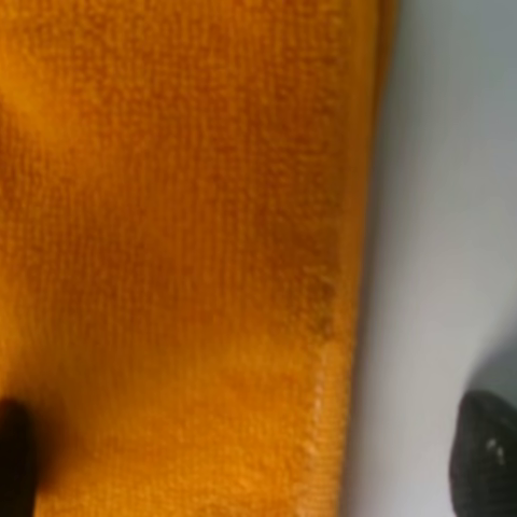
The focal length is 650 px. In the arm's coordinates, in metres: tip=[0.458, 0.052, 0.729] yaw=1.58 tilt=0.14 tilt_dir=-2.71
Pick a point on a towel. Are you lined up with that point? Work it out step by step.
Towel: at (116, 237)
Spot straight below the gripper: (236, 421)
Gap right in the image ≈ -0.019 m
Gap up in the image ≈ 0.039 m
Image right, in the arm's axes = (cos(yaw), sin(yaw)) = (cos(1.58), sin(1.58)) = (-0.009, 1.000)
Image up, in the arm's axes = (-sin(yaw), cos(yaw)) = (-1.000, -0.009)
Move = gap right × image right + gap up × image up = -0.019 × (-0.009, 1.000) + 0.039 × (-1.000, -0.009) = (-0.039, -0.019) m
Goal = tip + move = (0.458, 0.052) + (-0.039, -0.019) = (0.419, 0.033) m
Length of the move = √((-0.039)² + (-0.019)²) = 0.043 m
Lined up (within 0.02 m)? 0.043 ≥ 0.02, so no
